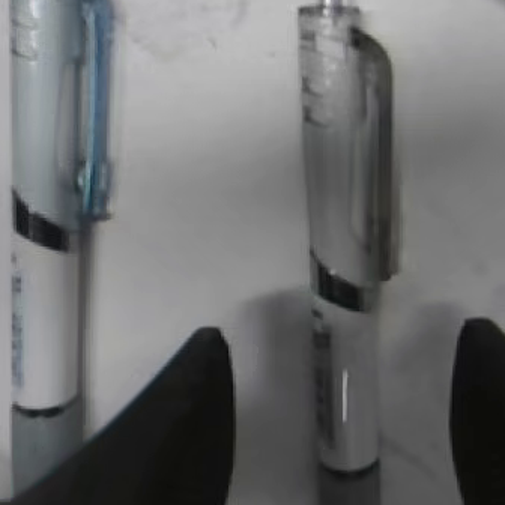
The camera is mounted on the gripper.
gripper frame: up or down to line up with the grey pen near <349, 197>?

up

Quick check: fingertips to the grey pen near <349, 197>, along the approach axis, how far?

1.5 cm

